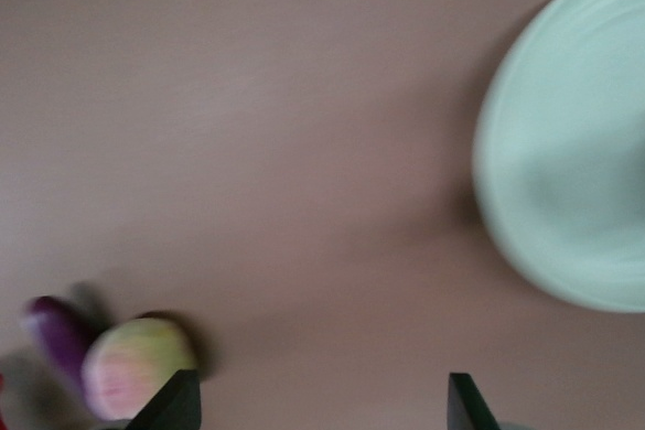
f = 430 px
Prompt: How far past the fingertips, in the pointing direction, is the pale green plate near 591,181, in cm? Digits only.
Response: 13

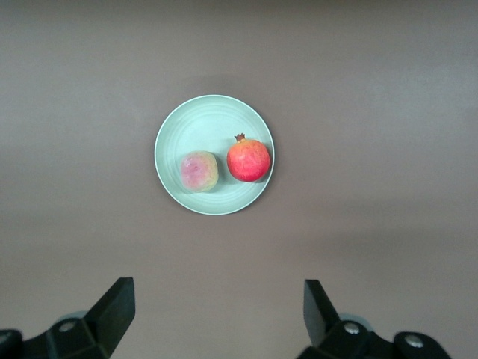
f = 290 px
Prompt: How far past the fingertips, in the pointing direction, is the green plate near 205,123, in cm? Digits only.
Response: 41

